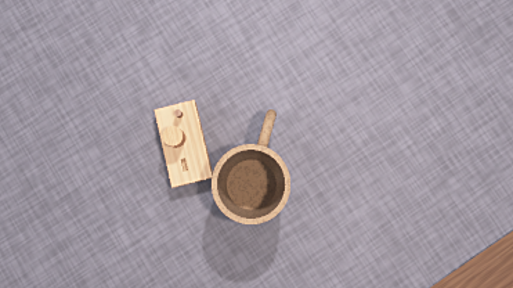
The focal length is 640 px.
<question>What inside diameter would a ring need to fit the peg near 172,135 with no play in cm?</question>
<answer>1.9 centimeters.</answer>
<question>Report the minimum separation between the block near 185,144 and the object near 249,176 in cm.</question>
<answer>0.7 centimeters.</answer>
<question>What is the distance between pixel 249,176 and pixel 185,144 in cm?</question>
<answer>7.3 centimeters.</answer>
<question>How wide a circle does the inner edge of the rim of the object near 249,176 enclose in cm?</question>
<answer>6.1 centimeters.</answer>
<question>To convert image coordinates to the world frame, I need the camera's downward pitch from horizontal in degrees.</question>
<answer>86 degrees.</answer>
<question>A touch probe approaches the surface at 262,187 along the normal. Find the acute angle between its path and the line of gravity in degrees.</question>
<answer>0 degrees.</answer>
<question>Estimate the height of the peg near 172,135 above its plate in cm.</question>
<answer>2.9 centimeters.</answer>
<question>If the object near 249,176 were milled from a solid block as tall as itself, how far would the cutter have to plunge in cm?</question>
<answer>8.5 centimeters.</answer>
